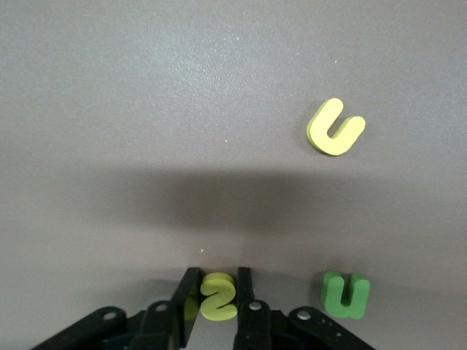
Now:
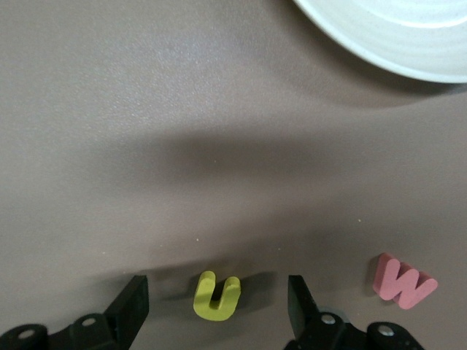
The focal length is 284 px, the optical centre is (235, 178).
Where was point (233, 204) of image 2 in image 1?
[387, 35]
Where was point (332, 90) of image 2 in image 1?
out of view
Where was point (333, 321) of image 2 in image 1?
on the gripper
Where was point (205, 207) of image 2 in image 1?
[359, 27]
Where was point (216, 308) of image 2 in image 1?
[331, 138]
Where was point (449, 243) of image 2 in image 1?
out of view
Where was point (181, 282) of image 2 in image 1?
[302, 102]
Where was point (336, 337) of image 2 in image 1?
on the gripper
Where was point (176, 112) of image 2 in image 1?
out of view
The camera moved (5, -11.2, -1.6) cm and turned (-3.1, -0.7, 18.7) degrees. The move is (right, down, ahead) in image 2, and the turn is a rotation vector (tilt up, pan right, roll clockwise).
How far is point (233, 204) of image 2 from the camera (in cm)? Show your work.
Match in image 1: (387, 35)
Lens distortion: small
With the camera's turn undone = (387, 35) rotated by (3.1, 0.7, -18.7) degrees = (338, -30)
Disparity in y = -30 - 204 = -234 px
Pixels from centre = -30 - 178 = -208 px
Depth = (focal length * move down - pixels from centre * move ahead) / disparity = (284 * (-11.2) - (-208) * (-1.6)) / (-234) = (-3180.8 - 332.8) / (-234) = -3513.6 / (-234) = 15.0 cm
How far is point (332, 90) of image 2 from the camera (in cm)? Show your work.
Match in image 1: out of view, so can't triangulate
Depth: about 14.2 cm
